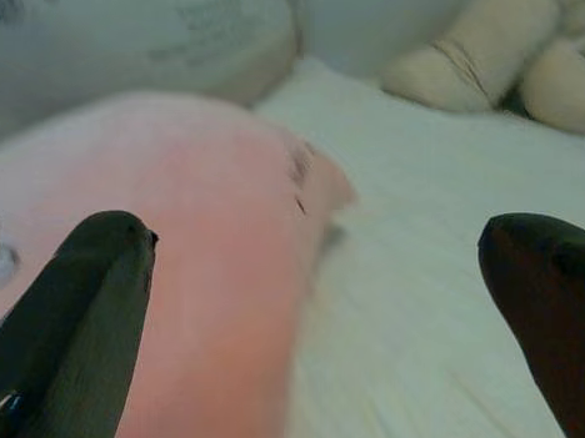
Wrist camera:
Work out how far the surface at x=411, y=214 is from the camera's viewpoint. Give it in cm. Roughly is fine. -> 58
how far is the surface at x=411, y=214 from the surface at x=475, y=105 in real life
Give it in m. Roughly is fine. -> 0.49
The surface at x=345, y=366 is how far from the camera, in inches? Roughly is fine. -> 14
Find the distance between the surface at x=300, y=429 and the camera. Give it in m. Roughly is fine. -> 0.31
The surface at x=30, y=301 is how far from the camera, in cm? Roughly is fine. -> 7
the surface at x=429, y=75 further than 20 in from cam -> Yes
